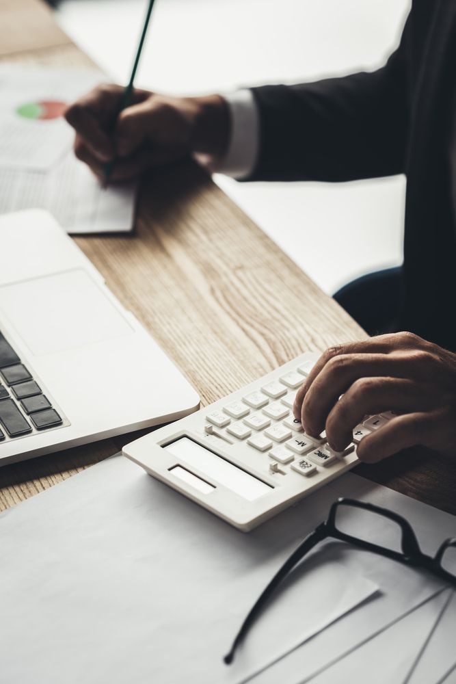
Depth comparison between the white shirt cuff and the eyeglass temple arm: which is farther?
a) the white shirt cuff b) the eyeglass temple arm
a) the white shirt cuff
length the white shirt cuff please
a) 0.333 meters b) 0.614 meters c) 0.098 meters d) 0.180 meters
c) 0.098 meters
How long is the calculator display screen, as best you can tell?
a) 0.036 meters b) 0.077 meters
b) 0.077 meters
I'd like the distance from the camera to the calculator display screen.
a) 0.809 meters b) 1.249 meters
a) 0.809 meters
